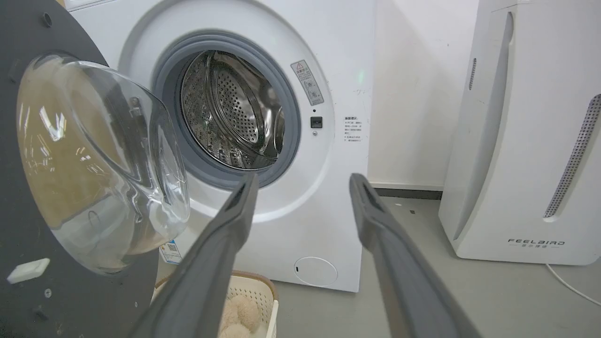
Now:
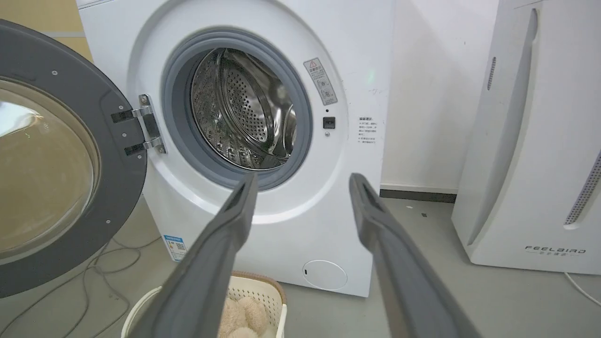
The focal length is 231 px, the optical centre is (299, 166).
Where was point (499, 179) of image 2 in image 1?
[481, 175]
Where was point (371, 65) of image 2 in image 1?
[355, 66]
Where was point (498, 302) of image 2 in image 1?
[483, 293]
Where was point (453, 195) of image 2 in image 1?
[439, 192]
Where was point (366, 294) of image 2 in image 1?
[356, 289]
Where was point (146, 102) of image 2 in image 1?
[137, 104]
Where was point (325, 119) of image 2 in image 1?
[312, 119]
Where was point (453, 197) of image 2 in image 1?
[439, 194]
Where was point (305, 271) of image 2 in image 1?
[296, 268]
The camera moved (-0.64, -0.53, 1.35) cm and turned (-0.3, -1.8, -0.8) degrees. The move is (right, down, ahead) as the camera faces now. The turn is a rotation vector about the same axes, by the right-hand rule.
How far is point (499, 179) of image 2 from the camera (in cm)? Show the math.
Same point in image 1: (481, 175)
Lens distortion: too large to triangulate
Depth ≈ 56.2 cm
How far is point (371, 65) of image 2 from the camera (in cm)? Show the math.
Same point in image 1: (355, 66)
Lens distortion: small
With the camera's turn undone = (355, 66) rotated by (0.3, 1.8, 0.8) degrees = (364, 65)
Parallax in x = 364 - 371 = -7 px, too small to triangulate
Depth ≈ 34.9 cm
